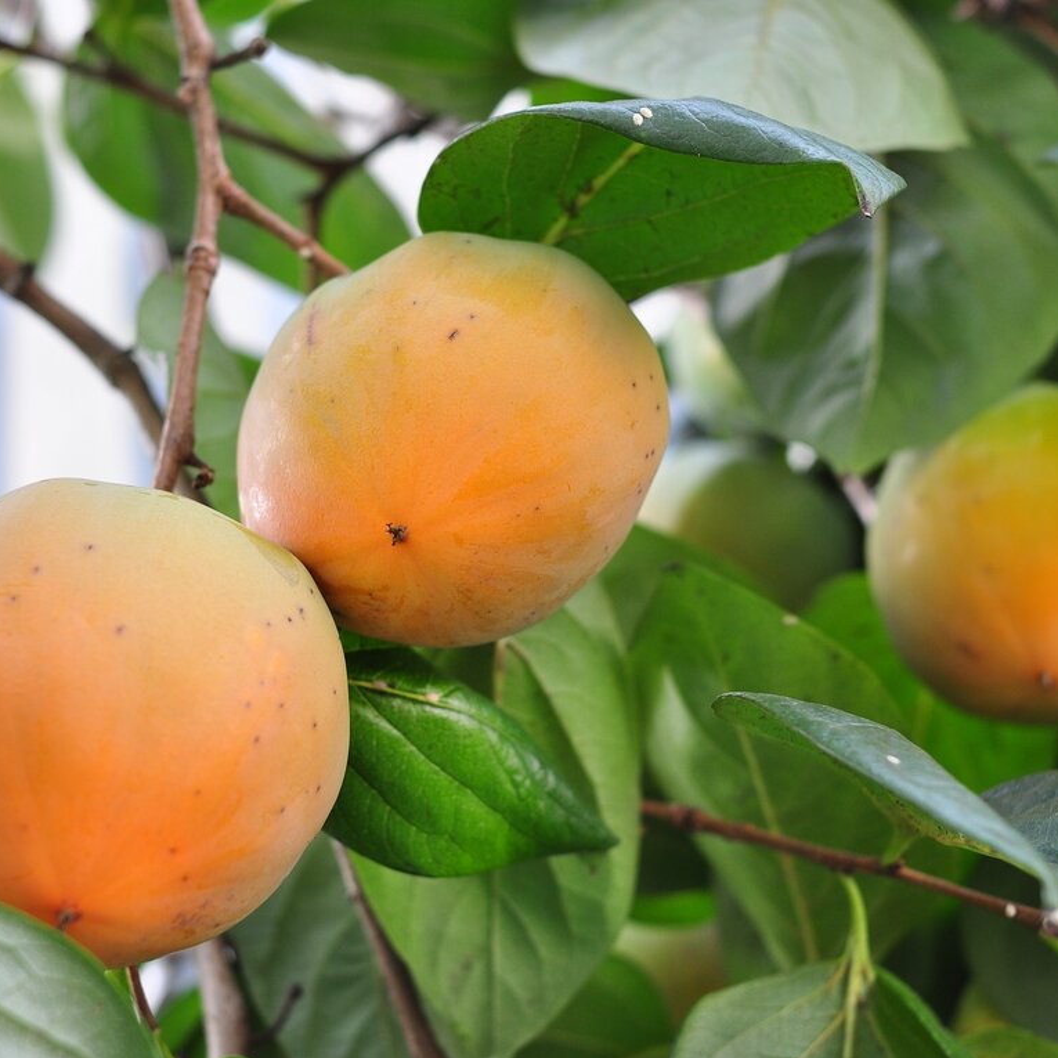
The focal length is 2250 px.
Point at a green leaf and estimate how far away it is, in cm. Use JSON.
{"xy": [1028, 818], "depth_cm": 38.8}
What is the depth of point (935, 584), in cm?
52.1
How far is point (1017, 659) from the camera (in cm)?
50.6
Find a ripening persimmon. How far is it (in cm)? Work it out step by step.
Pixel: (136, 712)
Endpoints: (100, 483), (176, 948)
Span in the image = √((176 − 100)² + (948 − 483)²) = 471 px
Real span ≈ 7.1 cm
Depth = focal length × real span ÷ span in the image = 2250 × 7.1 ÷ 471 = 33.9 cm
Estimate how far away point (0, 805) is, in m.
0.331
